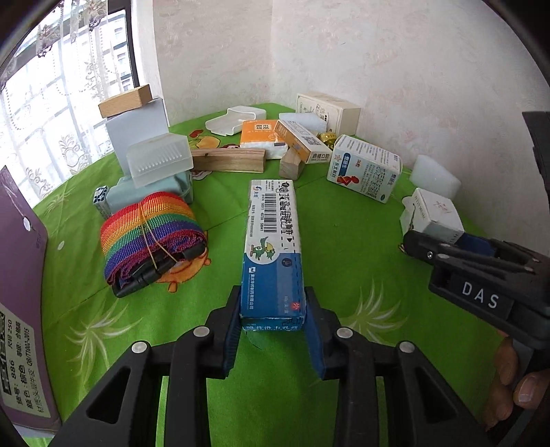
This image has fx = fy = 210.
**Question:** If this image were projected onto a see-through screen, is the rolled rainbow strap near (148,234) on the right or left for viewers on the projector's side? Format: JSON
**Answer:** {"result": "left"}

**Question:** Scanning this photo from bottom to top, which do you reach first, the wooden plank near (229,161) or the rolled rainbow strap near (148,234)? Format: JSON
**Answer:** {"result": "the rolled rainbow strap"}

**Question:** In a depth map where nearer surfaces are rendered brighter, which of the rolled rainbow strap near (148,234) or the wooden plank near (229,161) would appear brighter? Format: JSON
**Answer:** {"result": "the rolled rainbow strap"}

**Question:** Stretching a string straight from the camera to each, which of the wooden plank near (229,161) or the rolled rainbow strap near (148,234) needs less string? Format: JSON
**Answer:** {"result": "the rolled rainbow strap"}

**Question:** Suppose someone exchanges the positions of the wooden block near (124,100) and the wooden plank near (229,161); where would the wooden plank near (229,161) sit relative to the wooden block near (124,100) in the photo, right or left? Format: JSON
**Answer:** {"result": "left"}

